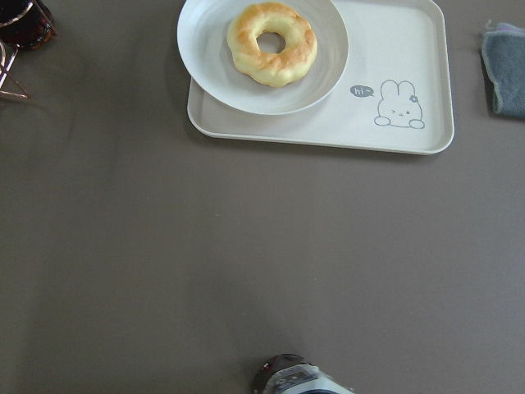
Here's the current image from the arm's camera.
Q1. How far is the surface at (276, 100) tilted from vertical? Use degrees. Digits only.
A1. 86

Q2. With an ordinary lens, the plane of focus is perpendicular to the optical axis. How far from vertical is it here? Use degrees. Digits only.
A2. 73

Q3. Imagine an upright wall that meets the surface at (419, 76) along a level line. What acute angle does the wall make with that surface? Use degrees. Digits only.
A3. 90

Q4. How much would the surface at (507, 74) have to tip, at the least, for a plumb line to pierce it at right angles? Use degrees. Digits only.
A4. 3

